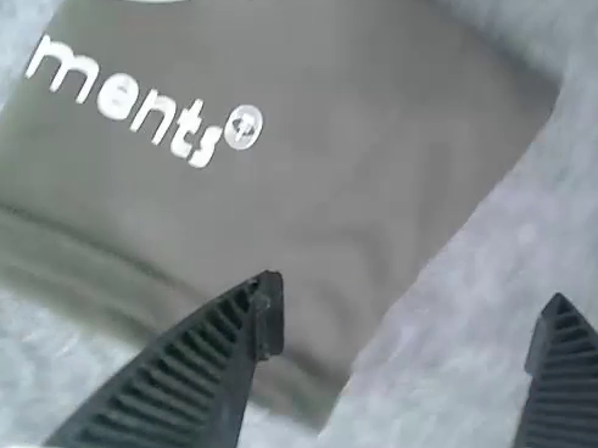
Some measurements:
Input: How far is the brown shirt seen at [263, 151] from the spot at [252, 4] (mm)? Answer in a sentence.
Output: Measured in 3D, the distance from the brown shirt seen at [263, 151] to the spot at [252, 4] is 53 mm.
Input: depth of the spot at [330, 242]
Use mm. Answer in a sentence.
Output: The spot at [330, 242] is at a depth of 223 mm.
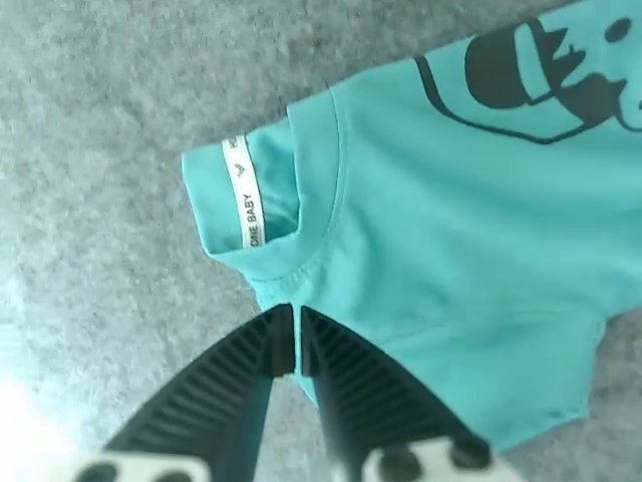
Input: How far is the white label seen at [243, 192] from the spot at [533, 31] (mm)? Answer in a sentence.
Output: Measured in 3D, the distance from the white label seen at [243, 192] to the spot at [533, 31] is 139 mm.
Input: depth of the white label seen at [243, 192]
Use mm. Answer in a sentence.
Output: The white label seen at [243, 192] is at a depth of 193 mm.
